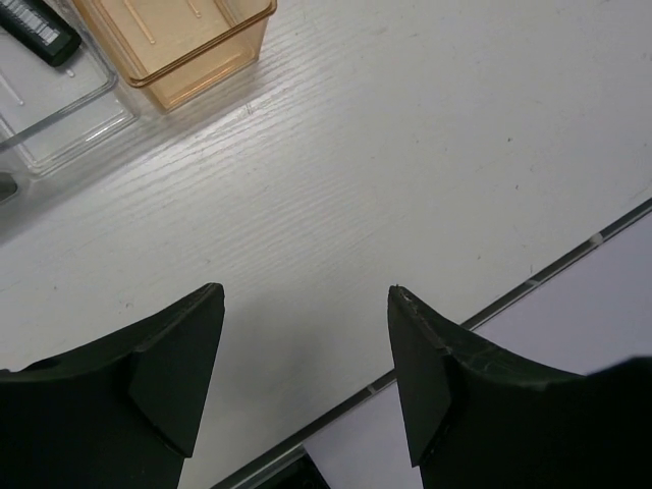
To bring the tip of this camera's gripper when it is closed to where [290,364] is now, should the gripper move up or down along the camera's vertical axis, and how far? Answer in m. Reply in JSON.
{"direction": "down", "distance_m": 0.062}

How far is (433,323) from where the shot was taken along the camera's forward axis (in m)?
0.103

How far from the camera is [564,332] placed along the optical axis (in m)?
0.311

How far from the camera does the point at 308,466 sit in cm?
27.8

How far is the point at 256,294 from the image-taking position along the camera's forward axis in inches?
10.30

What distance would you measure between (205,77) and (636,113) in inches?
12.90

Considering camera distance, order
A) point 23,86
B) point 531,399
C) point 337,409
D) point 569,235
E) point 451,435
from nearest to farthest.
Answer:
point 531,399, point 451,435, point 23,86, point 337,409, point 569,235

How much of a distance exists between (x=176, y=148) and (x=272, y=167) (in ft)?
0.195

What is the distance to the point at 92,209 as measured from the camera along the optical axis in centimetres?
23.7

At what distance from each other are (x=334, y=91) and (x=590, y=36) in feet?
0.676

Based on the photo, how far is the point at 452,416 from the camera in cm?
7.7

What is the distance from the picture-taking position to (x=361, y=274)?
0.276 m

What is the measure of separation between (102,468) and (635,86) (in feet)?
1.344

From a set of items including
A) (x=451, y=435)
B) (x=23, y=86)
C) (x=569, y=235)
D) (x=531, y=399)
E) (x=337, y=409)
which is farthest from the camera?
(x=569, y=235)

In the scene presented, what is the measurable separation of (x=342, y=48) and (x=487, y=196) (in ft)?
0.477

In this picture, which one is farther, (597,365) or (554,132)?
(597,365)

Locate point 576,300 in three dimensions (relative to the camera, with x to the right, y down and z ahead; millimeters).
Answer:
(203, 41, 311)

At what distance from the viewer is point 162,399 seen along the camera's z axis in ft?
0.311

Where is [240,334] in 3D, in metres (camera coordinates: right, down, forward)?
(-0.051, 0.056, 0.262)

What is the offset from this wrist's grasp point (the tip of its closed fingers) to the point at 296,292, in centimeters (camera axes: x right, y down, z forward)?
(-0.9, 1.3, 11.8)

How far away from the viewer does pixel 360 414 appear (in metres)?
0.281

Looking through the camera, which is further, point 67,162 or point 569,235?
point 569,235

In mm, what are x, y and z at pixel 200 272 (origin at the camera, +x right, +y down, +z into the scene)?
(-75, 15, 253)

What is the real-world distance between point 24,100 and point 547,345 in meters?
0.390

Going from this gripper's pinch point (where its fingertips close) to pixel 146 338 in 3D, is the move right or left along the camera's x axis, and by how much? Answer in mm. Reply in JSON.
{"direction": "left", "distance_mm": 35}

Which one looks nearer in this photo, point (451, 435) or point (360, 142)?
point (451, 435)

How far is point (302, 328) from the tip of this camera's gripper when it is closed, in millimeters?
126
